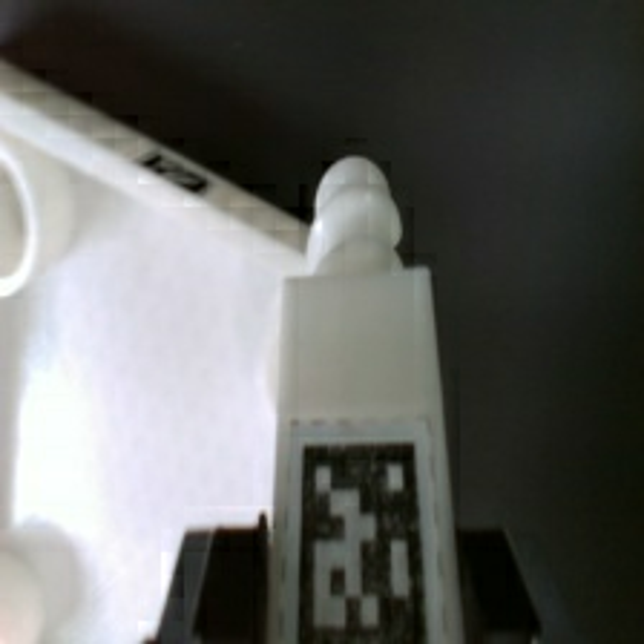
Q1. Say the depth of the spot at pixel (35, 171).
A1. Approximately 16.0cm.

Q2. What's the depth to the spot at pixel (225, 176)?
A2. I'd estimate 18.1cm.

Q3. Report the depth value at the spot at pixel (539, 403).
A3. 19.4cm, roughly.

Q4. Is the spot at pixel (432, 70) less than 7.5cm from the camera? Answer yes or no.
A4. No

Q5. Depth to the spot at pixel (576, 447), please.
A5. That's 19.7cm.

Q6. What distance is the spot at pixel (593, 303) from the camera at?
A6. The depth is 18.7cm.

